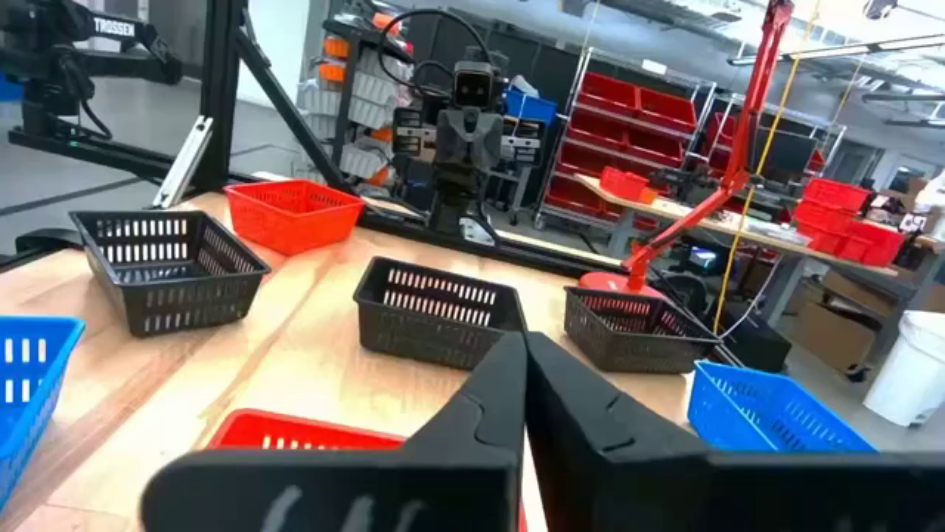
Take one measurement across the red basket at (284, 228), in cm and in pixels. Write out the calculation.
True span: about 15.4 cm
Edge pixels: (233, 222), (360, 211)
Apparent span = sqrt((360 - 233)^2 + (222 - 211)^2) = 127 px
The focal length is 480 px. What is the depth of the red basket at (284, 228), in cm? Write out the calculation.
Distance = focal length * true span / apparent span = 480 * 15.4 / 127 = 58.2 cm
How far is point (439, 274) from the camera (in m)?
0.496
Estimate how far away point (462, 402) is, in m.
0.070
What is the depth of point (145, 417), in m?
0.293
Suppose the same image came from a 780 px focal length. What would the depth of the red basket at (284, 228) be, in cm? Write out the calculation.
Distance = focal length * true span / apparent span = 780 * 15.4 / 127 = 94.6 cm
